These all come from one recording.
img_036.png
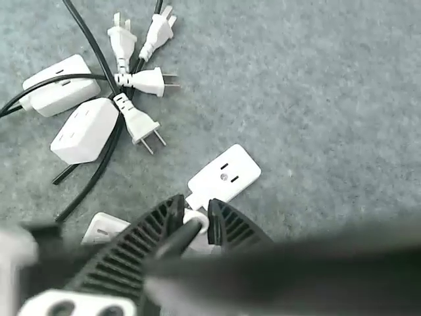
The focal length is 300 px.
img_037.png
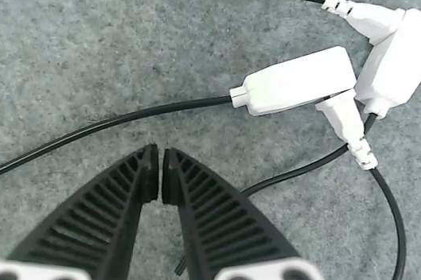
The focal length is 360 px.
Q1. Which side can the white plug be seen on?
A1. Right

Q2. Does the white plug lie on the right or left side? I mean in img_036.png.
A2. Left

